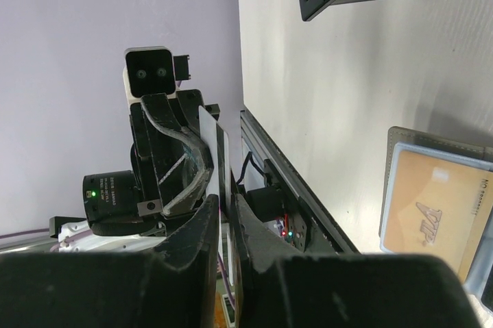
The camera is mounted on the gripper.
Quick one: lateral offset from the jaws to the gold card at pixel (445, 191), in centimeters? right 13.7 cm
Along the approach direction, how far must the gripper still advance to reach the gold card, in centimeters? 2.1 cm
